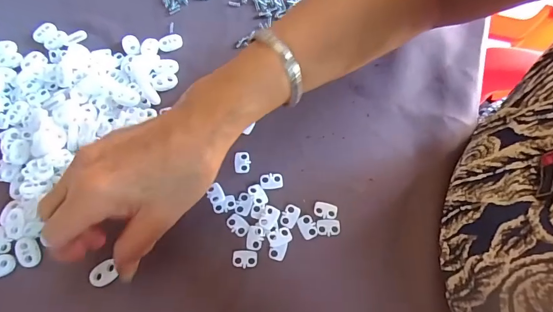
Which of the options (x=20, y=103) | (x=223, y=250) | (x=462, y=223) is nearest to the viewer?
(x=462, y=223)

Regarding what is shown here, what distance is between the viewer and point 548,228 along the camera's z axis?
18.0 centimetres

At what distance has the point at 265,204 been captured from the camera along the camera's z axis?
0.981 feet

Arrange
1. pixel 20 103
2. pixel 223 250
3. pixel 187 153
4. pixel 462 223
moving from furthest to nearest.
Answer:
pixel 20 103 > pixel 223 250 > pixel 462 223 > pixel 187 153

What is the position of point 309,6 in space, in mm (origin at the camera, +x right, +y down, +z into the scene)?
(24, -109, 270)

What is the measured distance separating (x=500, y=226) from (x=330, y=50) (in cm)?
15.3

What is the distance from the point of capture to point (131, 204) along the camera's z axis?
22.5 cm

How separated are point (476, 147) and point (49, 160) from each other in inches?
12.92

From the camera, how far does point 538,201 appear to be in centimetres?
19.5

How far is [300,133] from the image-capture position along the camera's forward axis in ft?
1.07

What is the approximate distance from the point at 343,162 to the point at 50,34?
0.30 meters

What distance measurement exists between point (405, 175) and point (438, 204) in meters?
0.04

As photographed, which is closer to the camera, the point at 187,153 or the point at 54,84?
the point at 187,153

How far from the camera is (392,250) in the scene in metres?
0.29

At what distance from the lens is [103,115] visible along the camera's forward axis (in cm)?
31.8

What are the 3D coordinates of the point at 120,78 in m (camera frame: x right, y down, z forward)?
(-0.140, -0.069, 0.331)

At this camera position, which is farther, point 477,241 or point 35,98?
point 35,98

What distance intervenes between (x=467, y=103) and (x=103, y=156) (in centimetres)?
31.2

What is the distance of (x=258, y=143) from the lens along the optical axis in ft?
1.05

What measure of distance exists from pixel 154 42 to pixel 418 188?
27.2 centimetres

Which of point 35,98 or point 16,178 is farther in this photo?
point 35,98

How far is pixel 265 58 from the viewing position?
0.811 feet

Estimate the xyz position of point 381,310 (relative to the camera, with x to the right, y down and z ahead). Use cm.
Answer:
(7.9, 11.5, 27.6)
